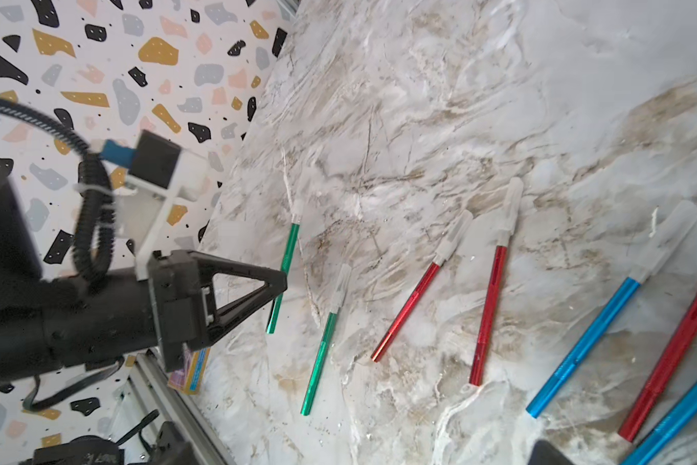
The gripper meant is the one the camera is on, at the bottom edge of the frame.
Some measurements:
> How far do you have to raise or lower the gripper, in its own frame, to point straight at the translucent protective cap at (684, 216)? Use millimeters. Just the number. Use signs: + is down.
-26
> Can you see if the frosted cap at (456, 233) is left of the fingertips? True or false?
false
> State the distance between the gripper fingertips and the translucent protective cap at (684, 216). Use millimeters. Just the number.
212
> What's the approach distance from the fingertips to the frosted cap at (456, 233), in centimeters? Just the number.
19.9
